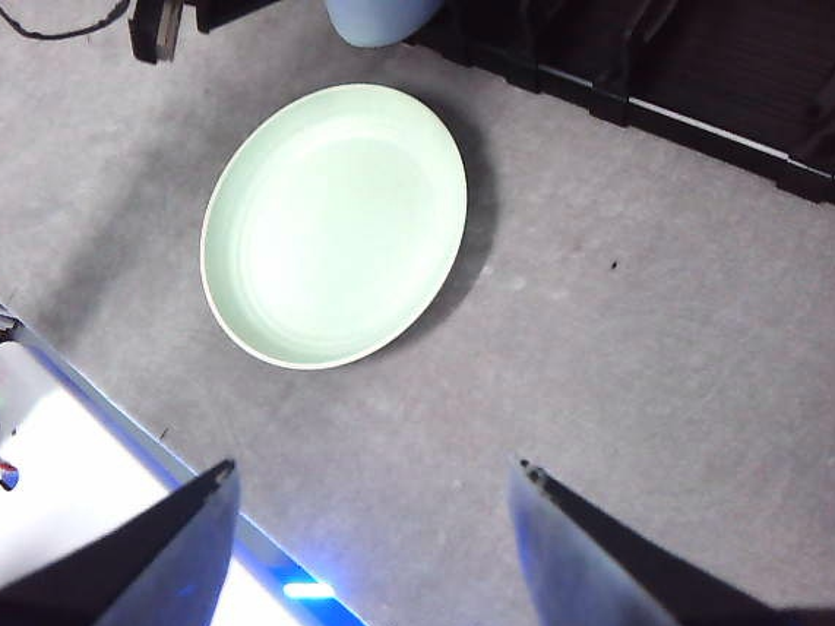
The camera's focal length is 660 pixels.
fingertip-to-whole green plate at x=334, y=225 lateral offset:
left by 1.4 inches
the blue glow at x=297, y=591 lateral side relative to the gripper:
left
tool-frame up/down offset to the blue glow at x=297, y=591:
down by 8.6 inches
gripper advance to level with the whole green plate at x=334, y=225:
13.7 inches
